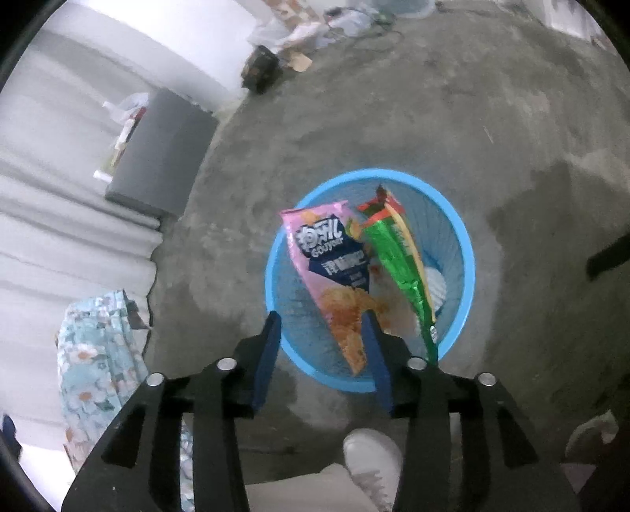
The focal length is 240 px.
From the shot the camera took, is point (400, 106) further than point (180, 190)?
No

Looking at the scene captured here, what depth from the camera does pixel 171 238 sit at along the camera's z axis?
1.00m

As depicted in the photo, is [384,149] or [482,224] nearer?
[482,224]

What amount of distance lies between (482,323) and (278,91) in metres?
1.03

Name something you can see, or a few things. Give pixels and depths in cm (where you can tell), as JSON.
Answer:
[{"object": "white shoe", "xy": [370, 461]}, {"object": "green foil snack bag", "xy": [402, 268]}, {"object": "grey concrete floor", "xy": [394, 118], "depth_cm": 47.2}, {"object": "pink snack bag", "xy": [335, 272]}, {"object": "round blue plastic mesh bin", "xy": [469, 256]}]

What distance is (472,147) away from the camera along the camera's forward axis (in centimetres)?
36.4

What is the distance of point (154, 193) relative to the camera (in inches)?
33.01

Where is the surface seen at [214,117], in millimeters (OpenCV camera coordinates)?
(-571, -763, 979)

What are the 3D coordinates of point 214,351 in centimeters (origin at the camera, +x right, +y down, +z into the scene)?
(-33.6, 27.0, 64.8)

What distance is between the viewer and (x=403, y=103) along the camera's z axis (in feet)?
1.53

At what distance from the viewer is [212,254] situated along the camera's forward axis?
748 millimetres

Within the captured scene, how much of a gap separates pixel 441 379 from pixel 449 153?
0.46 metres

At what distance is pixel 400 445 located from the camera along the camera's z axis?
0.33 metres

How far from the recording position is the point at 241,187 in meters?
0.73

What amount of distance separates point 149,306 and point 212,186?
0.77 metres

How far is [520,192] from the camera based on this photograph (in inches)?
11.90

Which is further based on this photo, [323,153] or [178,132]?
[178,132]

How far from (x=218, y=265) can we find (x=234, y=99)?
2.955ft
